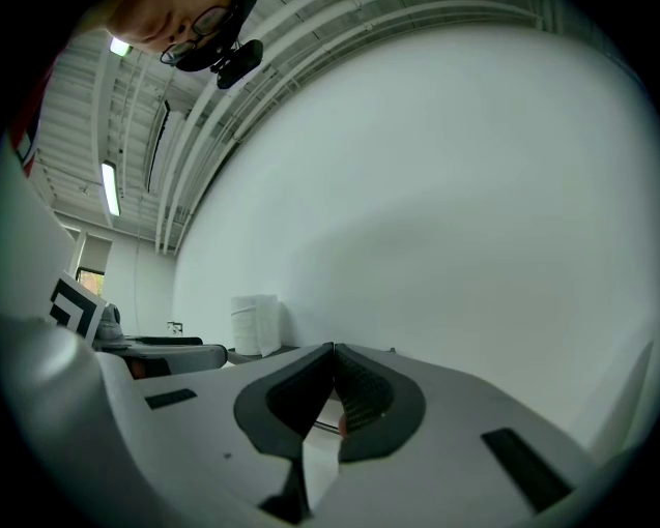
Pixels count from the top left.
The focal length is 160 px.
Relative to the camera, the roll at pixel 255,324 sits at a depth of 0.24m.
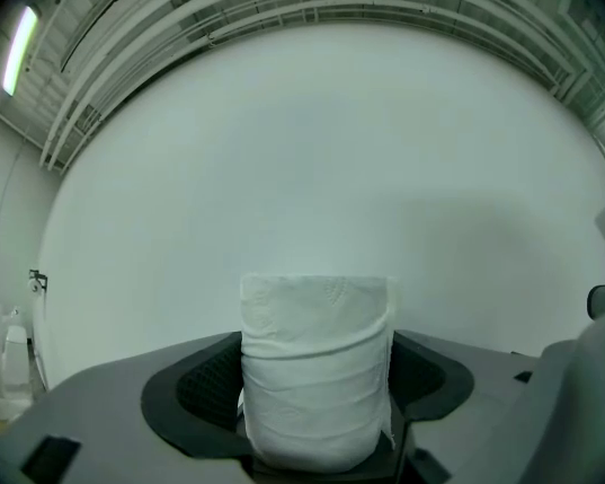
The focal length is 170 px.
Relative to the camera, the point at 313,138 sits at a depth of 0.23m.
